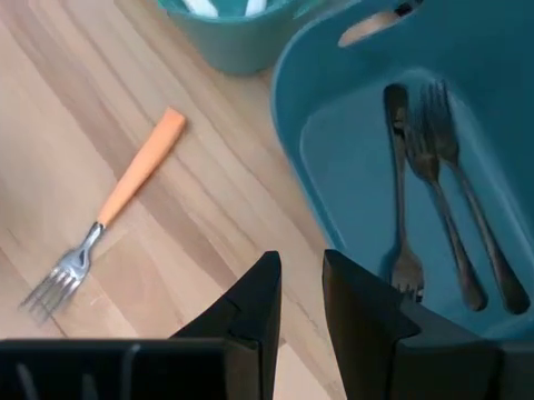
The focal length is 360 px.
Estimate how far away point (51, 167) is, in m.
0.299
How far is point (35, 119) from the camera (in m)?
0.300
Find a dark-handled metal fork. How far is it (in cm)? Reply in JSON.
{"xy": [423, 159], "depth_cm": 30.1}
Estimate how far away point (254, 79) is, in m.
0.306
